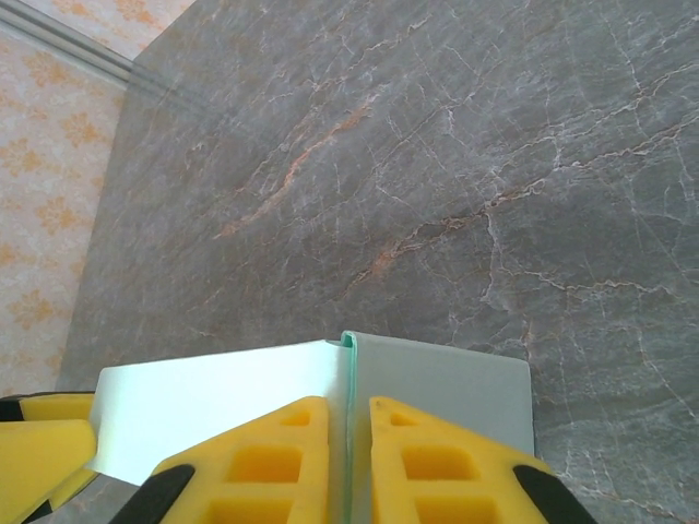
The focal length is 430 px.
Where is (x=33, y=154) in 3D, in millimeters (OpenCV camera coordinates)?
(-473, -154, 623)

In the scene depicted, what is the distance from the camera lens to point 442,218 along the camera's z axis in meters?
0.207

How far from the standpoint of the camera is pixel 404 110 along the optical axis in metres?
0.240

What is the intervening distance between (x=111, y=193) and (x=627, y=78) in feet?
1.993

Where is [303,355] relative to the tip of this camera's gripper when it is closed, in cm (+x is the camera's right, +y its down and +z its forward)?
(-1.3, -1.2, 0.9)

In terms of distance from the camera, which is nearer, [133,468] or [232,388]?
[232,388]

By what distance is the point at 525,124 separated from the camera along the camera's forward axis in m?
0.188

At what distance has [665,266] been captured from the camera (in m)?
0.142

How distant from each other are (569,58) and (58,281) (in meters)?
0.721

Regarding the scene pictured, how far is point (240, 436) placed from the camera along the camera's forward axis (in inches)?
2.87

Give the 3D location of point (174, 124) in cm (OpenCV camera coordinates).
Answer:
(-20.2, -15.0, 47.6)

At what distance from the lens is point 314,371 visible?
9.9 cm

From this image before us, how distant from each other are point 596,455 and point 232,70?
1.350 ft

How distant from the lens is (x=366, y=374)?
9.7 centimetres

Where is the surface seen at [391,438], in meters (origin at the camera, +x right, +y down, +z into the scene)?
(0.006, 0.030, 0.072)

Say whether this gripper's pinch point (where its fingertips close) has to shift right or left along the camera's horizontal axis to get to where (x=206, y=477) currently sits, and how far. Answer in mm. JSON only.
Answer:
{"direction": "left", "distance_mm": 22}

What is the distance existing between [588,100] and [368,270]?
0.127 metres

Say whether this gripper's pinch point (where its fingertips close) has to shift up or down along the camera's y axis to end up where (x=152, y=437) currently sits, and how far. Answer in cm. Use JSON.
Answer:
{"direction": "down", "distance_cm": 2.6}

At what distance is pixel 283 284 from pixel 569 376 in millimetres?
179

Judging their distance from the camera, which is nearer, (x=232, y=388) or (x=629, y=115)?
(x=232, y=388)

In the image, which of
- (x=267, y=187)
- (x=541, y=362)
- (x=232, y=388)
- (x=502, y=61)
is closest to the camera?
(x=232, y=388)

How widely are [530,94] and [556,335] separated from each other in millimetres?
106

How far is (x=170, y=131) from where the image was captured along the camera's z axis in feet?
1.575

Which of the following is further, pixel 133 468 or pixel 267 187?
pixel 267 187

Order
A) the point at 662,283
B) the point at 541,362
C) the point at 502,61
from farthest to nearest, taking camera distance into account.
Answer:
the point at 502,61
the point at 541,362
the point at 662,283

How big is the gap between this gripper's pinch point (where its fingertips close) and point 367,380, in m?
0.009

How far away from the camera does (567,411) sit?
152 mm
